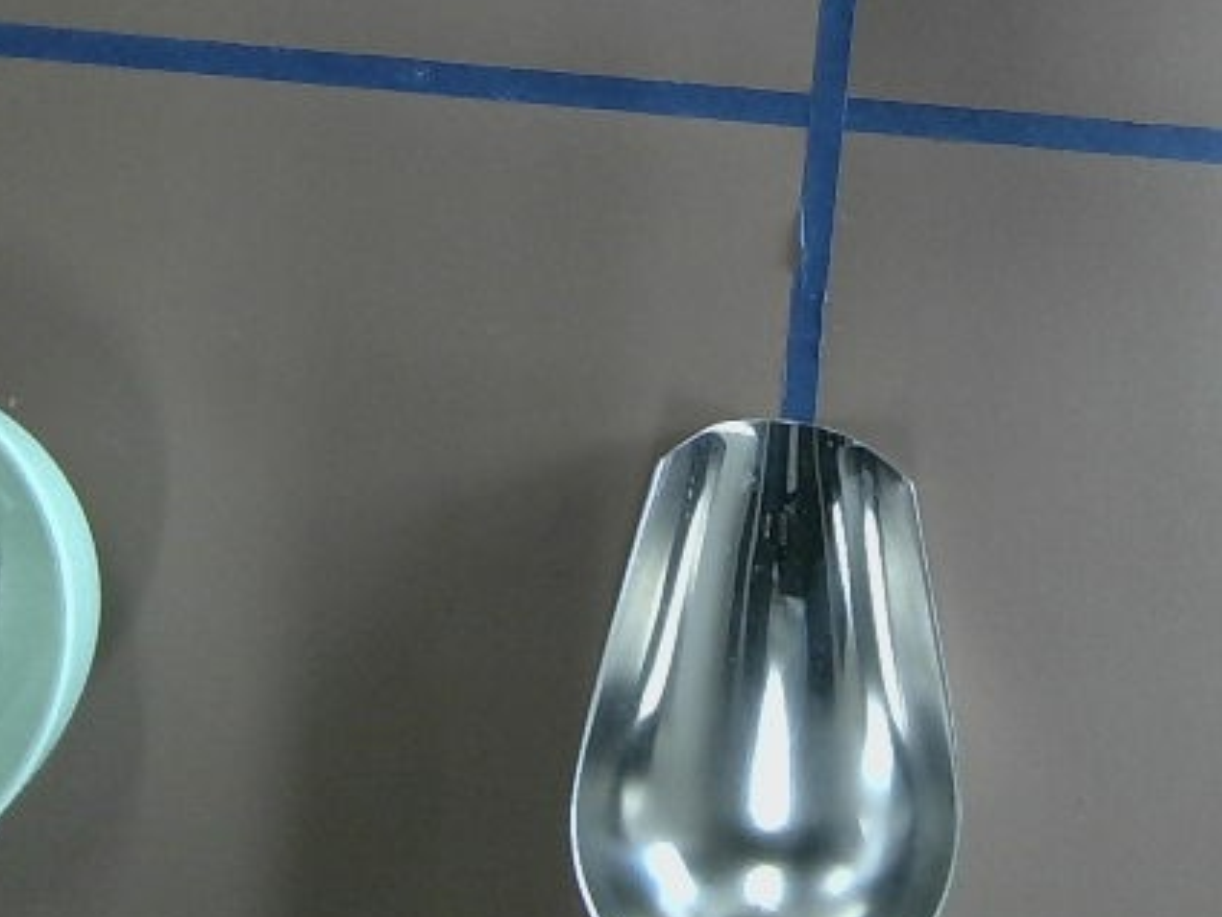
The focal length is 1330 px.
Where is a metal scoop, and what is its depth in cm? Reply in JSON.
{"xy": [765, 805], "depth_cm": 34.6}
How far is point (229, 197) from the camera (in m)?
0.39
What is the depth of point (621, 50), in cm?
38.7
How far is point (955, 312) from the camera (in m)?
0.38
